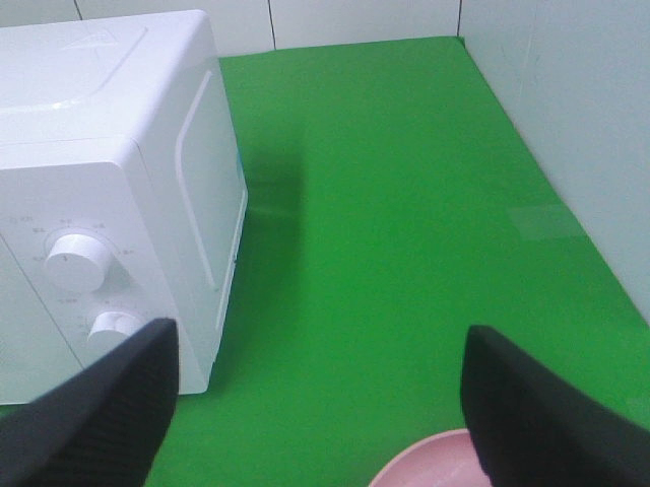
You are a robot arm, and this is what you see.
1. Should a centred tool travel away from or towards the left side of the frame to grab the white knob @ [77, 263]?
towards
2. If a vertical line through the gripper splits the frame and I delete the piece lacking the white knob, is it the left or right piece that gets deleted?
right
